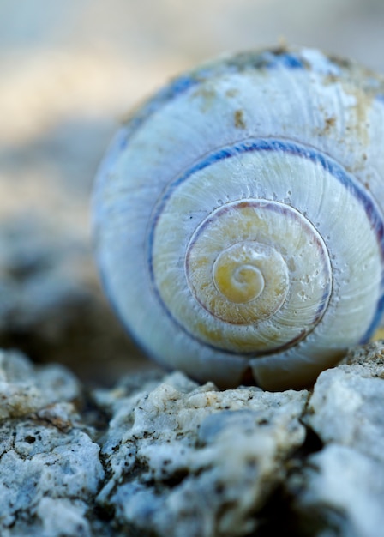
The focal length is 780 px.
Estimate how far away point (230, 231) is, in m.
0.059
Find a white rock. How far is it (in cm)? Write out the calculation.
Position in the image: (199, 455)
Edges: (99, 493), (302, 426)
Span in pixels = sqrt((302 - 99)**2 + (493 - 426)**2) = 214 px
Real span ~ 1.4 cm
Depth = focal length * real span / span in pixels = 780 * 1.4 / 214 = 5.1 cm
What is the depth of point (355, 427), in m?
0.051
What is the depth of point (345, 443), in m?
0.050
